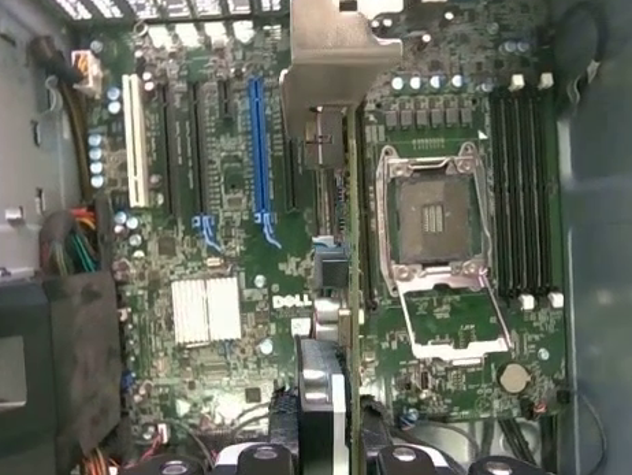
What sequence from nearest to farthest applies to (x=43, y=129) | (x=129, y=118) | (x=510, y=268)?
(x=43, y=129) < (x=129, y=118) < (x=510, y=268)

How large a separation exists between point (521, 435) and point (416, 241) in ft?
0.54

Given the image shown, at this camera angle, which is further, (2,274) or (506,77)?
(506,77)

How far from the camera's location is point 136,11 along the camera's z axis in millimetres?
344

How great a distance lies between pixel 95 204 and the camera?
1.106 feet

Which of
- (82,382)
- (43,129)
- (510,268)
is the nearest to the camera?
(82,382)

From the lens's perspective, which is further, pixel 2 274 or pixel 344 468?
pixel 2 274

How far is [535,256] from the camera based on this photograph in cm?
37.7

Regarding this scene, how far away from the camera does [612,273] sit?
0.33m

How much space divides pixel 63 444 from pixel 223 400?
0.13 metres

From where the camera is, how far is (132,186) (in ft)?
1.14

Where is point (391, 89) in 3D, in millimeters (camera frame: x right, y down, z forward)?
(52, -101, 371)

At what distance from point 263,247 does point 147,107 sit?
12.2 cm

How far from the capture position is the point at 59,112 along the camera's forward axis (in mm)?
334

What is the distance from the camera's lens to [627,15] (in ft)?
0.98

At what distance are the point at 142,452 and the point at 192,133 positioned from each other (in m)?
0.22

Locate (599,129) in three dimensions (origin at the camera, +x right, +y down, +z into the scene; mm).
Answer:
(174, -66, 335)

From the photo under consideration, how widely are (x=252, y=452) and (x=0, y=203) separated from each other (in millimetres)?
214

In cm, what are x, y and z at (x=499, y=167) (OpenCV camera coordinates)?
(12.7, -4.8, 37.6)

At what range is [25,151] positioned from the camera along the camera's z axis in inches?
11.28

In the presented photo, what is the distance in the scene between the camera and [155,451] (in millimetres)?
362

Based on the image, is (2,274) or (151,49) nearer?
(2,274)

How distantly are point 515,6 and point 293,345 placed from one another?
0.919 ft
